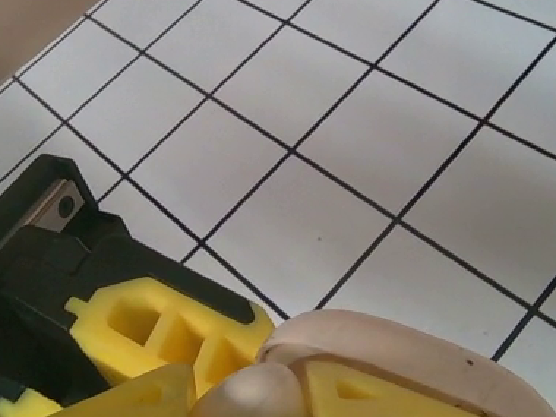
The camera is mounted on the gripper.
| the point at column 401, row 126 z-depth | 43.9 cm |
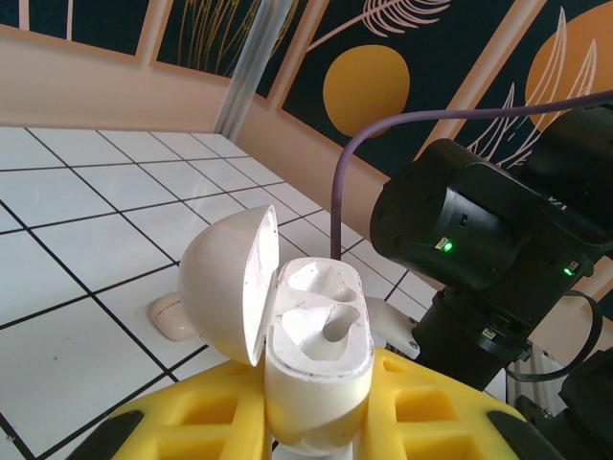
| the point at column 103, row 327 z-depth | 30.9 cm |
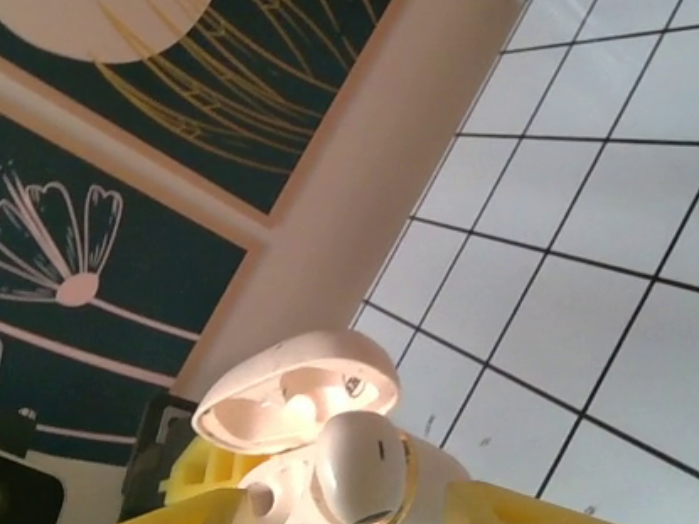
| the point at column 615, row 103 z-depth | 54.2 cm |
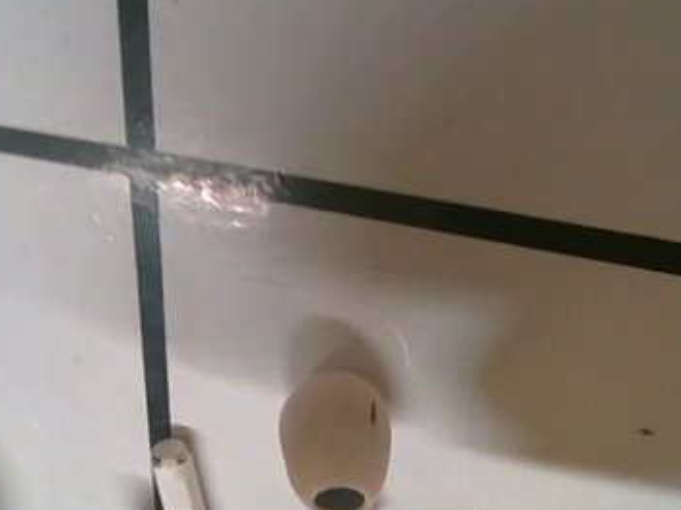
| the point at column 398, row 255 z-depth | 9.3 cm |
